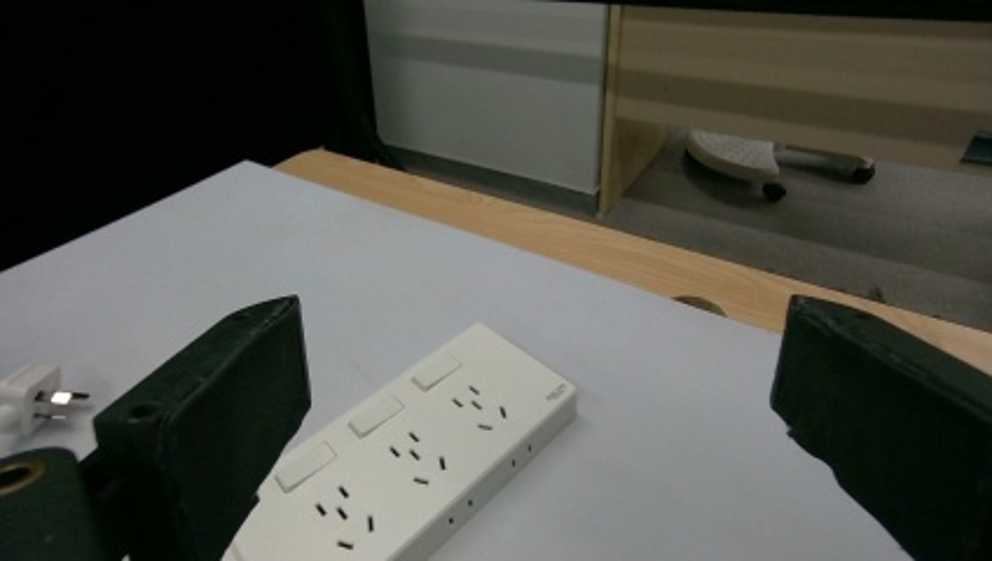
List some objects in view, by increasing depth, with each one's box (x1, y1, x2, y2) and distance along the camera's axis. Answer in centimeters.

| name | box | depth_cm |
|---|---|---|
| white power strip | [225, 325, 576, 561] | 25.6 |
| white power plug | [0, 365, 89, 437] | 30.3 |
| office chair | [686, 131, 875, 201] | 171.2 |

